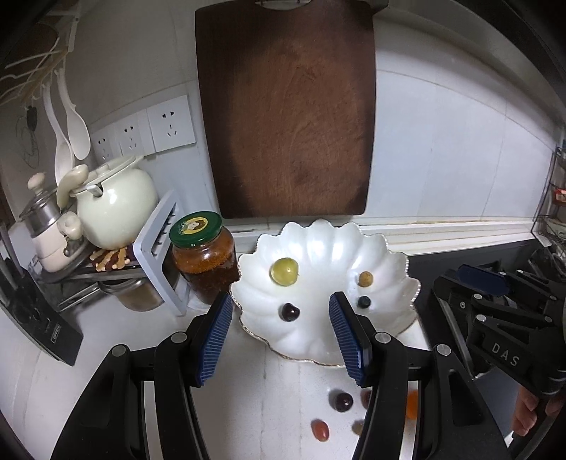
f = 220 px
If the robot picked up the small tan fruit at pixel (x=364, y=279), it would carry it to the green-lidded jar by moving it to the left in the frame.
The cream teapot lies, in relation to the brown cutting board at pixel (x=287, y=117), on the left side of it in the image.
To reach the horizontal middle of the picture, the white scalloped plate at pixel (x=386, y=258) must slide left.
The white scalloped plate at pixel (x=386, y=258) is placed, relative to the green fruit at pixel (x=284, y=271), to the right in this shot.
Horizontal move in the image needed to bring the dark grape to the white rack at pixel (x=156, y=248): left.
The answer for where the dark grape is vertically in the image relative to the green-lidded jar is down.
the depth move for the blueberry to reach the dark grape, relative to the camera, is closer
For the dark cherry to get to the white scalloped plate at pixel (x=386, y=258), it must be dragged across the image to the right.
